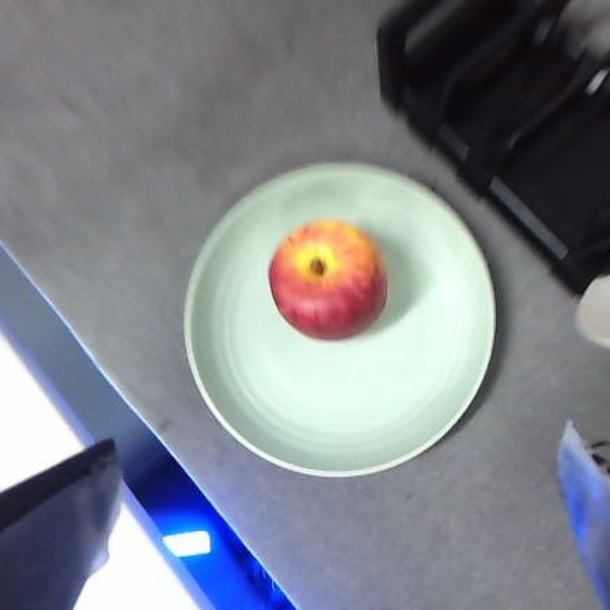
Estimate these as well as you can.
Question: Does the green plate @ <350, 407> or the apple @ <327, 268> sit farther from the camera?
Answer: green plate

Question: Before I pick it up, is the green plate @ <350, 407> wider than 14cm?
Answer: yes

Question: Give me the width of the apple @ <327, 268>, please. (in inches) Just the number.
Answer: 2.7

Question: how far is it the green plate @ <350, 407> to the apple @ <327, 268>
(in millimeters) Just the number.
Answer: 104

